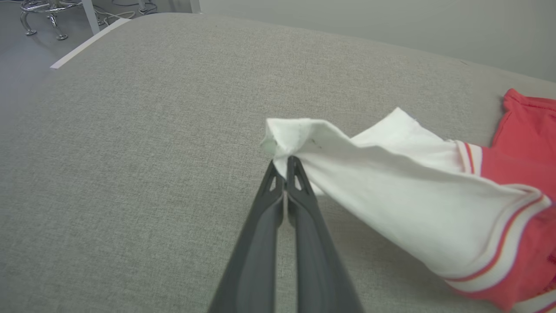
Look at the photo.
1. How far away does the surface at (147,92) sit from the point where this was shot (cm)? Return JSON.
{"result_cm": 23.8}
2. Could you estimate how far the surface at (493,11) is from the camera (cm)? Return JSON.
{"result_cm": 46.6}
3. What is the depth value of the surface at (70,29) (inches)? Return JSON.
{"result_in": 39.4}
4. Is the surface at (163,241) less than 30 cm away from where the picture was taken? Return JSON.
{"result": true}
